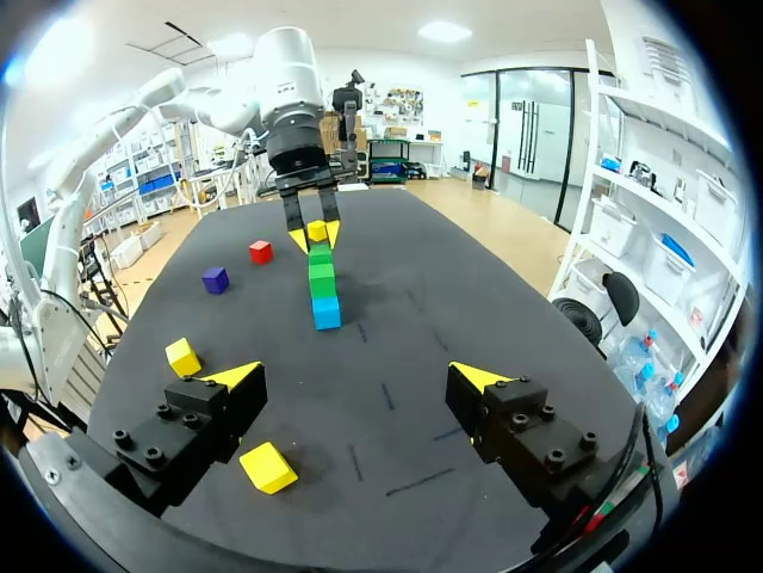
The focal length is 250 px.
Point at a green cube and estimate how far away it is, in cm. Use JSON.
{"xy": [322, 275], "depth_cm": 28.6}
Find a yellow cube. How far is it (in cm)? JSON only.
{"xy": [266, 466], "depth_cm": 13.2}
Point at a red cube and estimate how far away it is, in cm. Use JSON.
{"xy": [260, 251], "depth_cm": 41.0}
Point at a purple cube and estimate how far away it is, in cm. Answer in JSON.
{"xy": [216, 277], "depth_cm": 33.7}
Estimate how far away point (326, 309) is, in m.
0.283
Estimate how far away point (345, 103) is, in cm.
209.3
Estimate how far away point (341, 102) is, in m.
2.086
